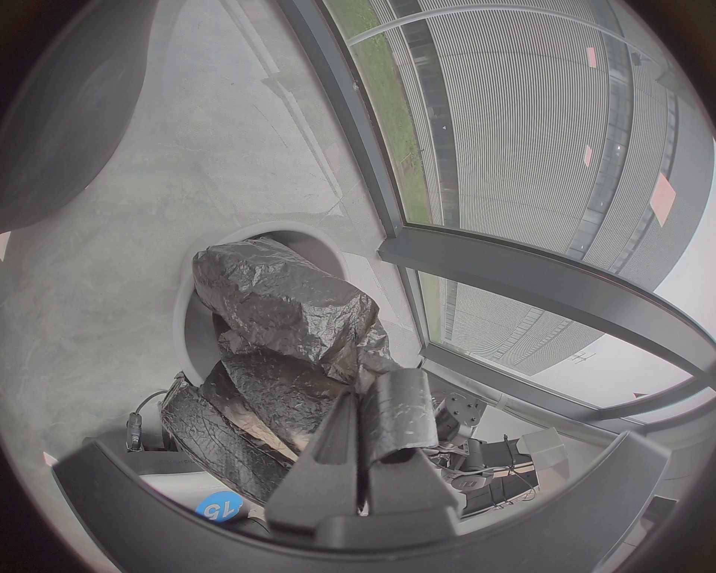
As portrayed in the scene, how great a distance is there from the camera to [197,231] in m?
0.281

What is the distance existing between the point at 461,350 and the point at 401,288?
1.072m

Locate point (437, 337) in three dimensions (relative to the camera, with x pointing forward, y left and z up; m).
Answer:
(1.627, -0.711, -0.439)

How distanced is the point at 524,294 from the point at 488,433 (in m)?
2.004

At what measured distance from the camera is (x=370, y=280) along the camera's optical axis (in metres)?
0.767

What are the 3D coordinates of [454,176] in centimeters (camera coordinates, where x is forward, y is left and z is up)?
(48.0, -27.9, 32.3)

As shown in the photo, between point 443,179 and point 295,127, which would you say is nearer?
point 295,127

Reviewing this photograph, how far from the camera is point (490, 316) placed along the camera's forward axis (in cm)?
94.8

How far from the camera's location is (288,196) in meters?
0.404

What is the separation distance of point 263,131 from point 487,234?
0.699 metres

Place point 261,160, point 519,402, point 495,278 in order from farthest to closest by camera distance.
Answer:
point 519,402 > point 495,278 > point 261,160

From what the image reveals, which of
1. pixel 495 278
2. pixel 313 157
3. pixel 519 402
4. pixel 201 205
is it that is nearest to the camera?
pixel 201 205

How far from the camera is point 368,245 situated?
690mm

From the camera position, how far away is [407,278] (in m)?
0.948

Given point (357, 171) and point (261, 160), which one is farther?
point (357, 171)

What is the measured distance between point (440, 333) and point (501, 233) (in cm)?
114.2

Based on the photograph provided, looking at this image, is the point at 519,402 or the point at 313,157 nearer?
the point at 313,157

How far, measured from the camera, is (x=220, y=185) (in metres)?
0.286

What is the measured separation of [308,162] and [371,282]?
0.497 meters

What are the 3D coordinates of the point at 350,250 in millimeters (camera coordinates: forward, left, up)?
(625, 23, 121)

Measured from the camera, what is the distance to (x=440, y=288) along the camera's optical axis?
3.293 ft

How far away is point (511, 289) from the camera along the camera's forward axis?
1.562 ft

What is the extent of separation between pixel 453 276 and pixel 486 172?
12.96 inches
